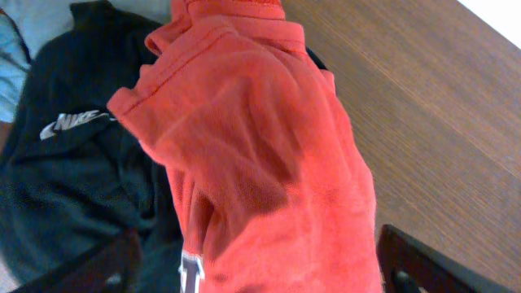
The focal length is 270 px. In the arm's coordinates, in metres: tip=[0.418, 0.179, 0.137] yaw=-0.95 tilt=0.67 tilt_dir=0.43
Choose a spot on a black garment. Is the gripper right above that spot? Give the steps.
Black garment: pixel (85, 190)
Where the gripper would land: (253, 234)
Error right in the picture ≈ -0.101 m
Error up in the picture ≈ 0.019 m
Picture right, in the arm's axes = (cos(yaw), sin(yaw)) = (cos(-0.95), sin(-0.95)) = (0.582, -0.813)
Picture up, in the arm's axes = (-sin(yaw), cos(yaw)) = (0.813, 0.582)
Move = error right * picture right + error up * picture up = -0.101 * (0.582, -0.813) + 0.019 * (0.813, 0.582) = (-0.043, 0.093) m
Goal = tip + move = (0.418, 0.179) + (-0.043, 0.093) = (0.375, 0.272) m
Length of the move = sqrt((-0.043)^2 + 0.093^2) = 0.102 m
Lined up (within 0.02 m)? 0.102 >= 0.02, so no
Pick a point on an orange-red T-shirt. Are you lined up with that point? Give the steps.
Orange-red T-shirt: pixel (230, 110)
Where the gripper would land: (253, 234)
Error right in the picture ≈ -0.011 m
Error up in the picture ≈ 0.058 m
Picture right, in the arm's axes = (cos(yaw), sin(yaw)) = (cos(-0.95), sin(-0.95)) = (0.582, -0.813)
Picture up, in the arm's axes = (-sin(yaw), cos(yaw)) = (0.813, 0.582)
Move = error right * picture right + error up * picture up = -0.011 * (0.582, -0.813) + 0.058 * (0.813, 0.582) = (0.041, 0.043) m
Goal = tip + move = (0.418, 0.179) + (0.041, 0.043) = (0.459, 0.222) m
Length of the move = sqrt(0.041^2 + 0.043^2) = 0.059 m
Lined up (within 0.02 m)? 0.059 >= 0.02, so no
